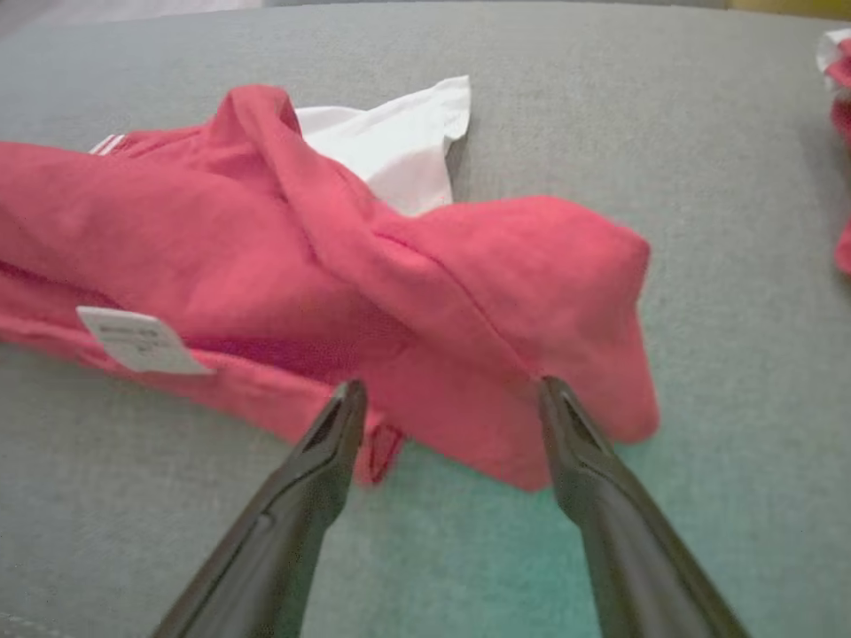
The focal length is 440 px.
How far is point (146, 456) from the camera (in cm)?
17.2
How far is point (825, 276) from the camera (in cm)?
18.1
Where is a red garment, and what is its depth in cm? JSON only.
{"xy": [214, 231], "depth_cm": 15.0}
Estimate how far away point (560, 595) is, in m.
0.144
